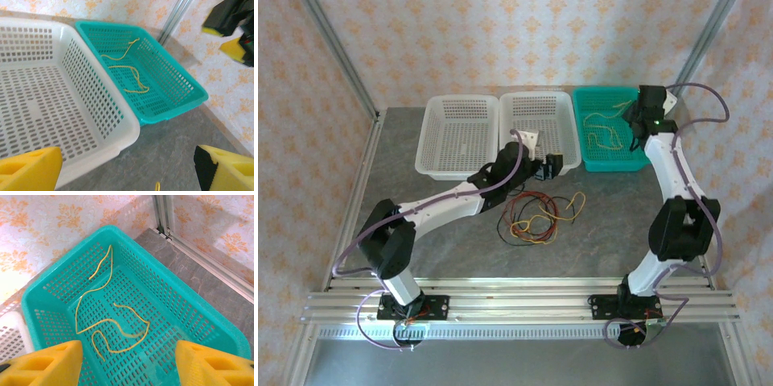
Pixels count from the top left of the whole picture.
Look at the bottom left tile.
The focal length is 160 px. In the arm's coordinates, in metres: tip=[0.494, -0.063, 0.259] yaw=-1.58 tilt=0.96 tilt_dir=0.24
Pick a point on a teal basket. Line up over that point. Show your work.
Teal basket: at (222, 330)
Going straight down, the gripper lands at: (170, 360)
Gap right in the picture ≈ 0.080 m
Gap up in the picture ≈ 0.032 m
Picture right, in the arm's axes = (cos(yaw), sin(yaw)) = (cos(-1.58), sin(-1.58)) = (-0.009, -1.000)
Picture up, in the arm's axes = (-sin(yaw), cos(yaw)) = (1.000, -0.009)
Move = gap right · picture right + gap up · picture up = 0.080 · (-0.009, -1.000) + 0.032 · (1.000, -0.009) = (0.031, -0.080) m
Target = tip + move = (0.494, -0.063) + (0.031, -0.080) = (0.525, -0.143) m
Length of the move = √(0.031² + (-0.080)²) = 0.086 m
Lined up before the move (within 0.02 m)? 0.086 ≥ 0.02, so no
